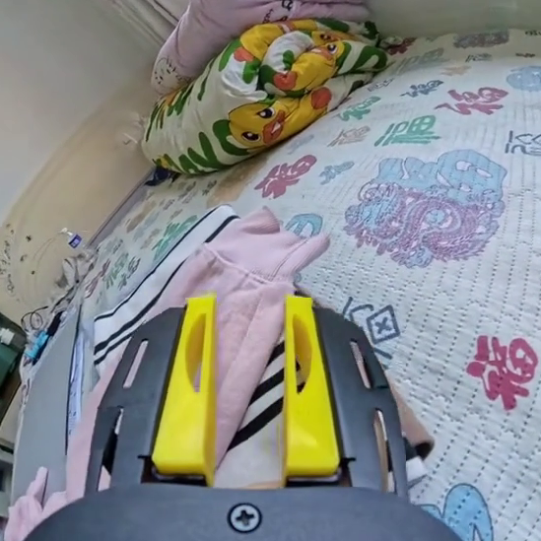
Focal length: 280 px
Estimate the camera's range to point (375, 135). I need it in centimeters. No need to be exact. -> 52 cm.
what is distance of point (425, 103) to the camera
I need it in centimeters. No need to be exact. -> 50 cm.
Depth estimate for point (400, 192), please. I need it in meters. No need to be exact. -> 0.36 m.
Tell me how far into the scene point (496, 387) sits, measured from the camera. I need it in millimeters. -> 163 mm.
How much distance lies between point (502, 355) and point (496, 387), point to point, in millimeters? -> 27 mm.
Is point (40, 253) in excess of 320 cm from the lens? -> No.
